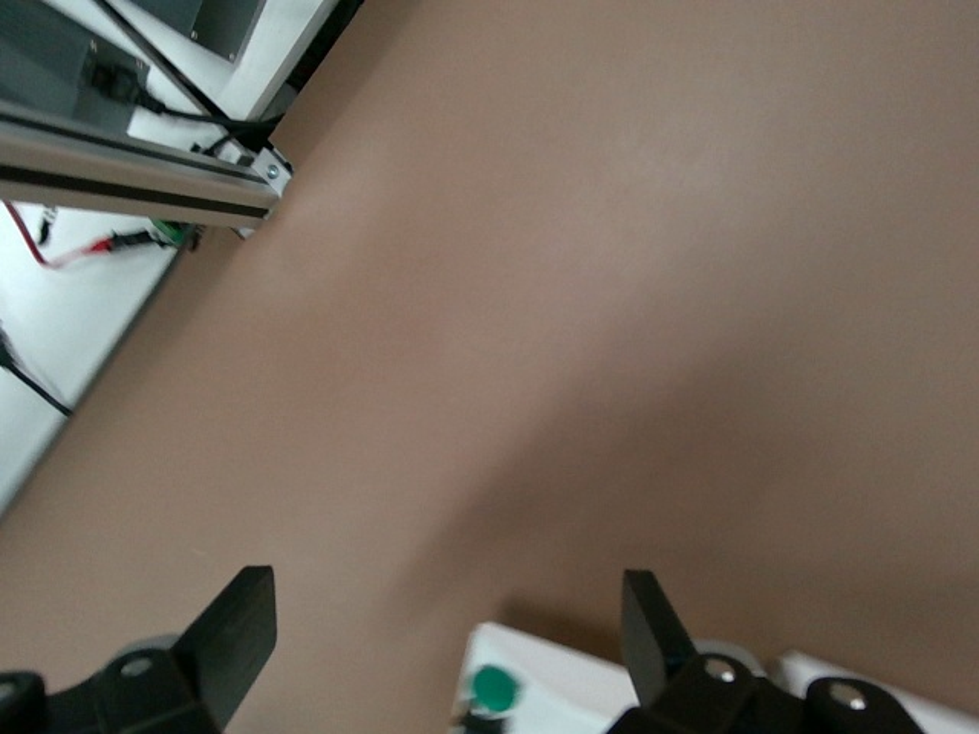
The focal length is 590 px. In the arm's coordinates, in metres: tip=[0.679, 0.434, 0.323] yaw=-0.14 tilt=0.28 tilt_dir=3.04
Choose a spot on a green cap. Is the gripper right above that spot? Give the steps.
Green cap: pixel (494, 687)
Where the gripper would land: (589, 393)
Offset right in the picture ≈ -0.062 m
Offset up in the picture ≈ -0.216 m
Picture right, in the arm's axes = (cos(yaw), sin(yaw)) = (cos(-0.14), sin(-0.14)) = (0.990, -0.140)
Picture up, in the arm's axes = (-sin(yaw), cos(yaw)) = (0.140, 0.990)
Move = offset right × picture right + offset up × picture up = -0.062 × (0.990, -0.140) + (-0.216) × (0.140, 0.990) = (-0.092, -0.205) m
Target = tip + move = (0.679, 0.434) + (-0.092, -0.205) = (0.587, 0.229) m
Distance to move = √((-0.092)² + (-0.205)²) = 0.225 m
Lined up (within 0.02 m)? 0.225 ≥ 0.02, so no
